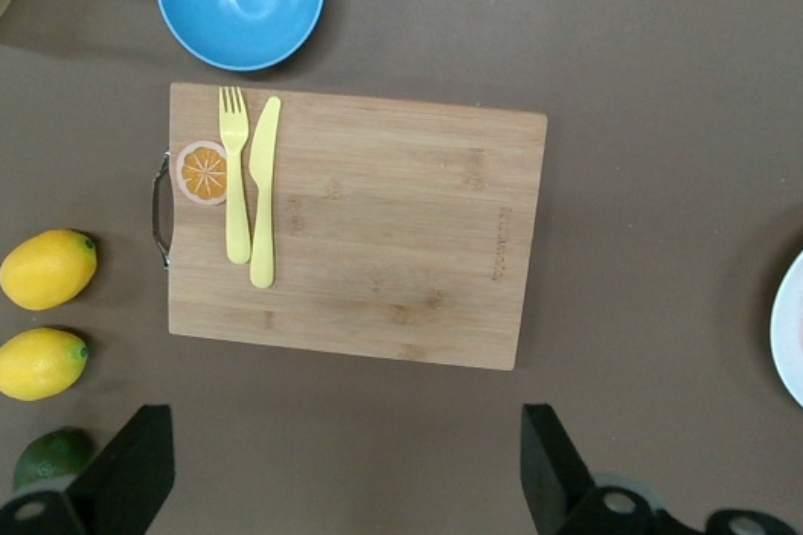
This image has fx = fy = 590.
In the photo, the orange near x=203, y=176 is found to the left of the gripper.
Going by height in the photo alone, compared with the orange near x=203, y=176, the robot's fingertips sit lower.
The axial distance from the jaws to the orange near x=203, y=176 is 0.366 meters.
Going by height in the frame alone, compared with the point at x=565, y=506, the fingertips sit higher.
